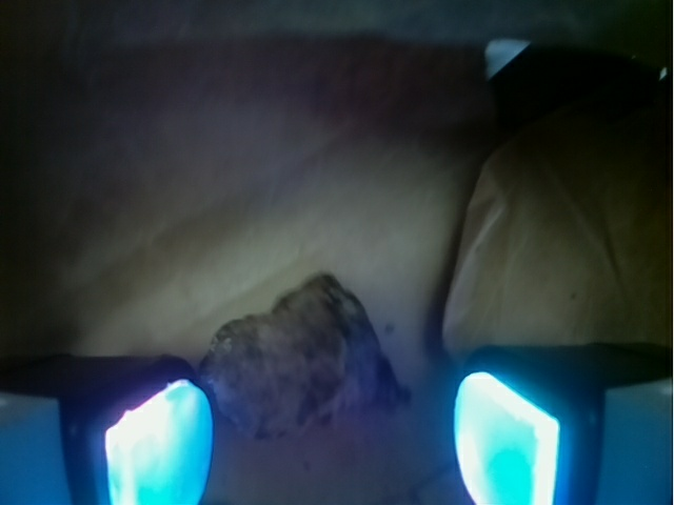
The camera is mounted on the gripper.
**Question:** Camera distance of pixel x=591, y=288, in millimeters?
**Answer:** Approximately 85 millimeters

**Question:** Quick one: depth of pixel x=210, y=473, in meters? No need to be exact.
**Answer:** Approximately 0.08 meters

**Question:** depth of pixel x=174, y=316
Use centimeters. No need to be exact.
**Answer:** Approximately 8 centimeters

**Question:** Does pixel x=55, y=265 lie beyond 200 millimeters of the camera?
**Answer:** No

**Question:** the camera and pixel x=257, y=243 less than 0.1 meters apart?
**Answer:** Yes

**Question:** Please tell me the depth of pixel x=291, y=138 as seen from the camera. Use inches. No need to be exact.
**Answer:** Approximately 3 inches

